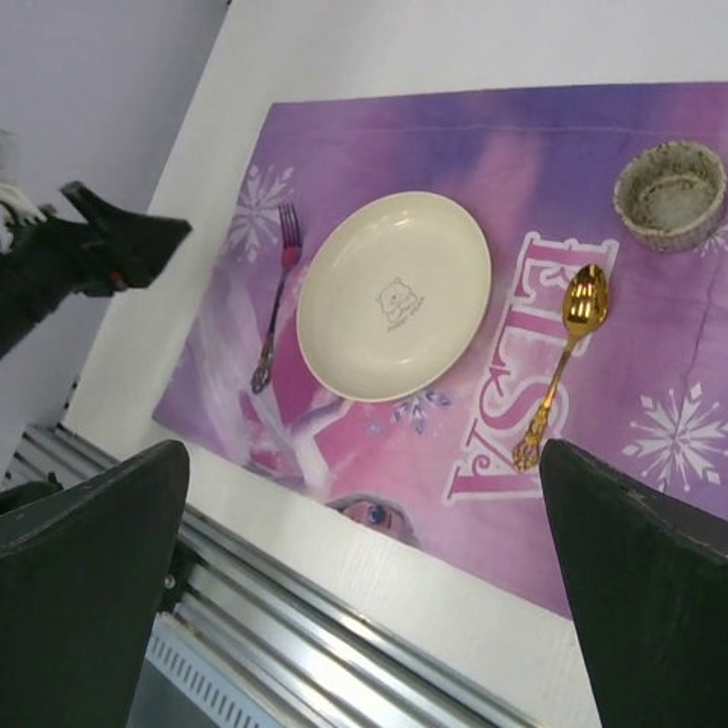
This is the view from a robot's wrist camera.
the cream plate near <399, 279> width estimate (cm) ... 19.9
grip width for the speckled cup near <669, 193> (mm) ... 74
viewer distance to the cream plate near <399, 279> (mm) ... 553
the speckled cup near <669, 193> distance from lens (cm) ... 44.1
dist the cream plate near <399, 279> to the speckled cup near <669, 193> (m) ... 0.233
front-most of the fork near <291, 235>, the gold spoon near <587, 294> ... gold spoon
